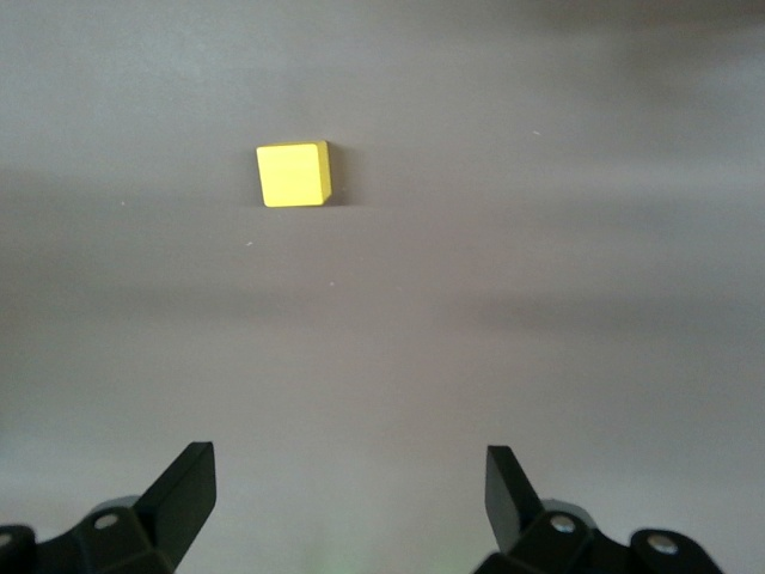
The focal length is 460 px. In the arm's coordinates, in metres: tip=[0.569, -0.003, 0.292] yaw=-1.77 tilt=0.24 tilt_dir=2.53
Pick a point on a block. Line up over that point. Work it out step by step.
Block: at (293, 173)
Going straight down, the gripper lands at: (400, 250)
Error right in the picture ~ -0.084 m
Error up in the picture ~ 0.076 m
Picture right, in the arm's axes = (cos(yaw), sin(yaw)) = (cos(-1.77), sin(-1.77)) = (-0.198, -0.980)
Picture up, in the arm's axes = (-sin(yaw), cos(yaw)) = (0.980, -0.198)
Move = error right * picture right + error up * picture up = -0.084 * (-0.198, -0.980) + 0.076 * (0.980, -0.198) = (0.091, 0.067) m
Target = tip + move = (0.569, -0.003) + (0.091, 0.067) = (0.660, 0.064) m
Distance to move = sqrt(0.091**2 + 0.067**2) = 0.113 m
Lined up already (within 0.02 m)? 0.113 >= 0.02, so no
